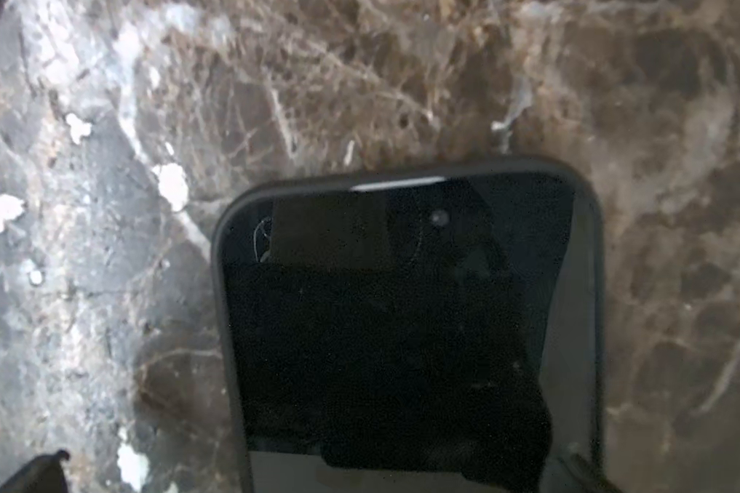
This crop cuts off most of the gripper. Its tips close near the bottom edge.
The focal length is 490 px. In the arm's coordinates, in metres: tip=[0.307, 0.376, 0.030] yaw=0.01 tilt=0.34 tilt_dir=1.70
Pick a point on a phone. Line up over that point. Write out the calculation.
Phone: at (407, 292)
Where the gripper would land: (301, 427)
Error right in the image ≈ 0.022 m
Error up in the image ≈ 0.030 m
Image right, in the arm's axes = (cos(yaw), sin(yaw)) = (cos(0.01), sin(0.01)) = (1.000, 0.010)
Image up, in the arm's axes = (-sin(yaw), cos(yaw)) = (-0.010, 1.000)
Move = error right · image right + error up · image up = 0.022 · (1.000, 0.010) + 0.030 · (-0.010, 1.000) = (0.022, 0.030) m
New position = tip + move = (0.307, 0.376) + (0.022, 0.030) = (0.329, 0.406) m
Length of the move = √(0.022² + 0.030²) = 0.037 m
Lined up before moving (within 0.02 m)? 0.037 ≥ 0.02, so no
